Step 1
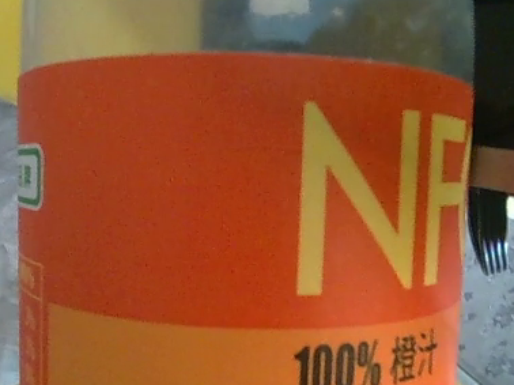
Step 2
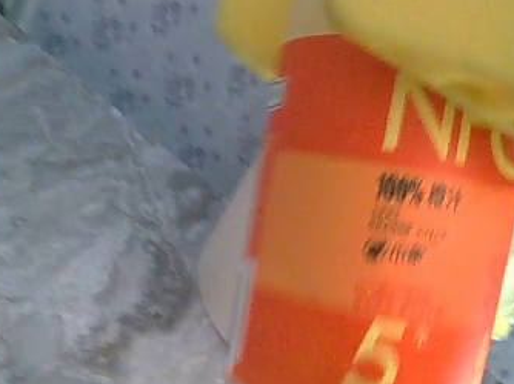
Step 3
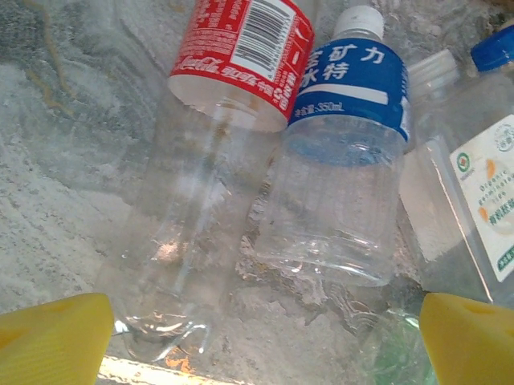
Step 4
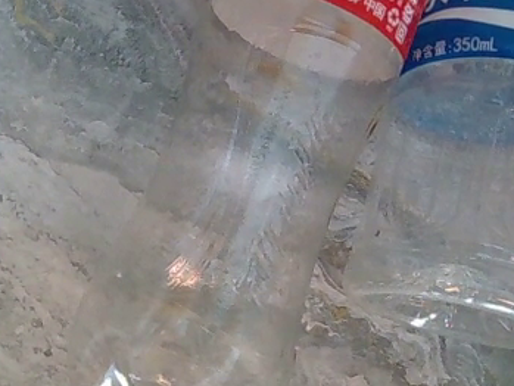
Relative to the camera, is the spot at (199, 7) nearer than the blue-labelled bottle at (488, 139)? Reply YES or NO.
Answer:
NO
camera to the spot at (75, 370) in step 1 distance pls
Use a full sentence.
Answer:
The spot at (75, 370) in step 1 lies at roughly 0.052 m from the camera.
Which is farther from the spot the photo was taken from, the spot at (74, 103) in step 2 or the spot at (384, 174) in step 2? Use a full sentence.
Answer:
Measured from the camera, the farther of the spot at (74, 103) in step 2 and the spot at (384, 174) in step 2 is the spot at (74, 103) in step 2.
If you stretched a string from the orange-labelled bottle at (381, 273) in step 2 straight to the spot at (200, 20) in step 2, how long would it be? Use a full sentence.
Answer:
The spot at (200, 20) in step 2 lies at a distance from the orange-labelled bottle at (381, 273) in step 2 of about 0.639 m.
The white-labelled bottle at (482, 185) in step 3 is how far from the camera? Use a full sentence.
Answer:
The depth of the white-labelled bottle at (482, 185) in step 3 is 0.187 m.
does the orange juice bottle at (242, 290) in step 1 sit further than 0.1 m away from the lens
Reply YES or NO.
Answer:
NO
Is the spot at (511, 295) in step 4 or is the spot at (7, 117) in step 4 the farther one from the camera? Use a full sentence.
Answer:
Of the spot at (511, 295) in step 4 and the spot at (7, 117) in step 4, the more remote from the camera is the spot at (7, 117) in step 4.
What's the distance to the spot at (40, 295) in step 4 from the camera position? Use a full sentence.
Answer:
The range from the camera to the spot at (40, 295) in step 4 is 0.189 m.
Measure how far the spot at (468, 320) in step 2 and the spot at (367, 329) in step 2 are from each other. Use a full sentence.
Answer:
The estimated distance from the spot at (367, 329) in step 2 to the spot at (468, 320) in step 2 is 0.022 m.
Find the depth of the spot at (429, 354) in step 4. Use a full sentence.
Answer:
The estimated depth of the spot at (429, 354) in step 4 from the camera is 0.223 m.
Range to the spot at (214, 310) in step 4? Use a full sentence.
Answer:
The estimated depth of the spot at (214, 310) in step 4 from the camera is 0.202 m.
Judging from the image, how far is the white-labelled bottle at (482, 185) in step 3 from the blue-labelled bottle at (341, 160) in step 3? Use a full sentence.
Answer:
Taking depth into account, the white-labelled bottle at (482, 185) in step 3 and the blue-labelled bottle at (341, 160) in step 3 are 0.105 m apart.
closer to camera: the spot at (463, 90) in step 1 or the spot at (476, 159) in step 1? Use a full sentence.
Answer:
In the comparison between the spot at (463, 90) in step 1 and the spot at (476, 159) in step 1, the closer to the camera is the spot at (463, 90) in step 1.
